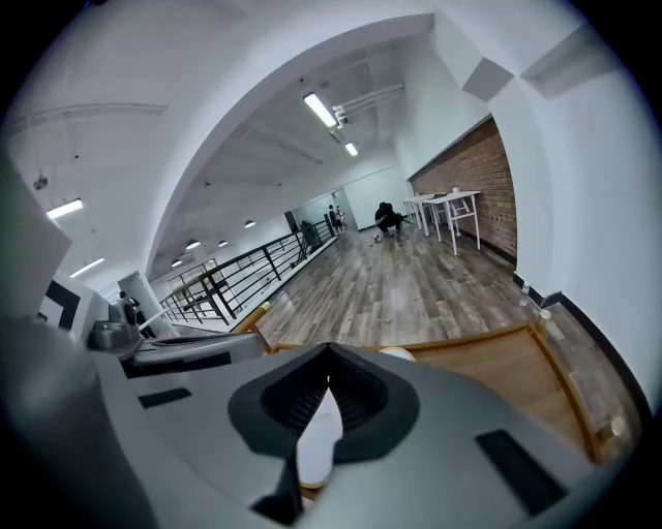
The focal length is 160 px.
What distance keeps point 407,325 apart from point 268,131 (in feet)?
13.244

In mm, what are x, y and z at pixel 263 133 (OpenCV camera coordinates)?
(-1353, -2750, 2451)

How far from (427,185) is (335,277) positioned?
10.670ft

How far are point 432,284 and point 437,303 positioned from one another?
32.0 centimetres

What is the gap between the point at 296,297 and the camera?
2.563 metres

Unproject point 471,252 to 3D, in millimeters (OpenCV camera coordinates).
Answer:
(1846, -213, 1632)

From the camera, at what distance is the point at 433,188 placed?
9.561ft

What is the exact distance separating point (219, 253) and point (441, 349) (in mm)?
5477

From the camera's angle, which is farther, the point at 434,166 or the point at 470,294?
the point at 434,166

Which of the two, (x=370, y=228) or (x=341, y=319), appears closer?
(x=341, y=319)

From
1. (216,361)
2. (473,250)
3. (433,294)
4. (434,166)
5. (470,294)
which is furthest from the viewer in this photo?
(434,166)

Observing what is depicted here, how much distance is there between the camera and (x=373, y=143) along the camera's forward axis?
4223mm

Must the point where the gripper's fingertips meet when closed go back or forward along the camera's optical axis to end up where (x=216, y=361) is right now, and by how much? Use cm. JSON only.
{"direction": "back", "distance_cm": 2.2}

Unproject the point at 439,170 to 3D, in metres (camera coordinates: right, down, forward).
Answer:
(2.030, -1.824, 2.282)

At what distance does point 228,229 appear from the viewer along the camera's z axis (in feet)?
13.575

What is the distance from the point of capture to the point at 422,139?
6.965 feet

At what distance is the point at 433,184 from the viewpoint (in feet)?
9.212

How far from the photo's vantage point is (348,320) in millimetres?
1508

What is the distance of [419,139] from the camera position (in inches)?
88.13

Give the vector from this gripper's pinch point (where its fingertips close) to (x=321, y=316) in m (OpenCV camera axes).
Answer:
(-0.093, 0.500, 1.653)

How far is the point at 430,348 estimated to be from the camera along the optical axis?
0.861 ft

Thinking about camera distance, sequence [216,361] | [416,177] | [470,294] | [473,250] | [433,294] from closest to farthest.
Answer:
[216,361], [470,294], [433,294], [473,250], [416,177]

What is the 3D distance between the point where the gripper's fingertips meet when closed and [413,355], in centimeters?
26.6

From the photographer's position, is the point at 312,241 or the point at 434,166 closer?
the point at 434,166

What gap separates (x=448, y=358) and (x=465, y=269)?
1.747 m

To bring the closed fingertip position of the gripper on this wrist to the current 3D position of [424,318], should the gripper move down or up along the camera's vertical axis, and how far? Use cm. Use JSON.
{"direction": "down", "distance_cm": 35.0}

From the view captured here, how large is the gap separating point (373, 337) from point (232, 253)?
15.449 feet
